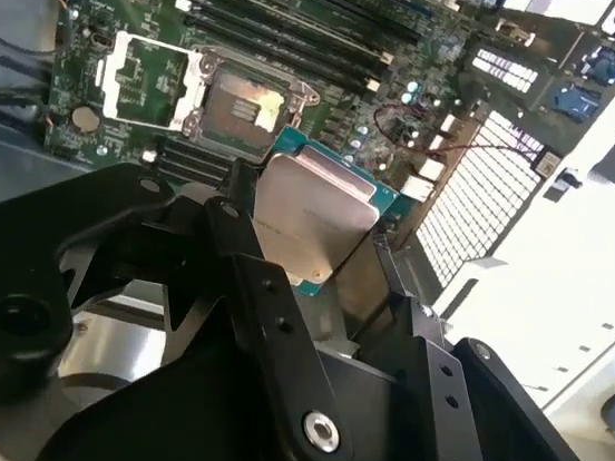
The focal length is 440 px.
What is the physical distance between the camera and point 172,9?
0.31 metres

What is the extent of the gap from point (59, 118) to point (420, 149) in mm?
290

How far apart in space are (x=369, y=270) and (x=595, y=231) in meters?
0.42

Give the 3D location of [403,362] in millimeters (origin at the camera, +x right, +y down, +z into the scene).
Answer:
(22, 30, 100)

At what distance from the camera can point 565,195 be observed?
0.23 metres

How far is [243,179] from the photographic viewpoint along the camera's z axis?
0.442ft

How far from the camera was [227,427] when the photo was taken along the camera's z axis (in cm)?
6.5

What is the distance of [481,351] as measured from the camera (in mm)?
114

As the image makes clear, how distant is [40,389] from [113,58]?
0.932ft

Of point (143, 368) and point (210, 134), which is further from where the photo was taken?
point (143, 368)

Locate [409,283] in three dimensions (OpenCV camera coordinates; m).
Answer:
(0.074, 0.039, 0.324)

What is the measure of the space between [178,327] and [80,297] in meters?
0.02

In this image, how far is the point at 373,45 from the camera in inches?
12.76

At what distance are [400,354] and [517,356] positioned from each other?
1.713ft

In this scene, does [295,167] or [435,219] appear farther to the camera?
[435,219]

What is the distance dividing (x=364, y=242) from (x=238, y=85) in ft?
0.74

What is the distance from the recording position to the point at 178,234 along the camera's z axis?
10.1cm

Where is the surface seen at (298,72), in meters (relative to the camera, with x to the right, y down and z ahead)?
(-0.007, -0.119, 0.332)

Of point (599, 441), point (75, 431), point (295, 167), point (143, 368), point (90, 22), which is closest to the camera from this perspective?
point (75, 431)

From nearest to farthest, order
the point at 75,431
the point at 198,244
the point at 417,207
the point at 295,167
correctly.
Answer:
the point at 75,431
the point at 198,244
the point at 295,167
the point at 417,207

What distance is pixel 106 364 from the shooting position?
0.41 meters

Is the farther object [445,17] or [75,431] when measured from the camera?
[445,17]

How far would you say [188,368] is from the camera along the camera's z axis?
0.07 metres
